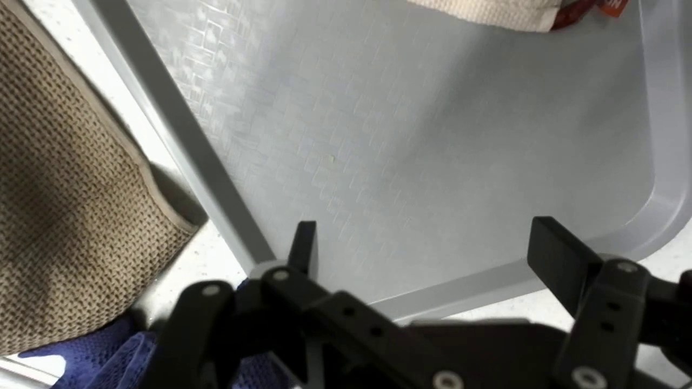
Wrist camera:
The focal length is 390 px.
Input: camera to the gray tray located at (432, 140) distance pls
Output: Maybe 25.5cm.
Input: camera to pixel (217, 34) distance pls
Output: Maybe 23.2cm.
Input: camera to pixel (353, 135) distance pls
Output: Maybe 25.6cm.
Input: camera to pixel (430, 90) distance pls
Output: Maybe 24.1cm.
Input: camera to pixel (350, 202) distance pls
Output: Maybe 27.7cm.
